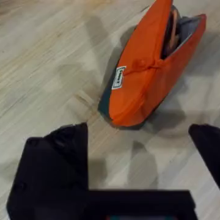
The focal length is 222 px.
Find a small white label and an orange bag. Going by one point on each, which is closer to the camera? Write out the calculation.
Small white label: at (120, 78), depth: about 33.3 cm
Orange bag: at (151, 67), depth: about 28.7 cm
Comparison: 28.7 < 33.3
Closer: orange bag
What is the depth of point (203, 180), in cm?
35.7
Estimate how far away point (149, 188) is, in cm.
35.0
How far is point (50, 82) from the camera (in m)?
0.364
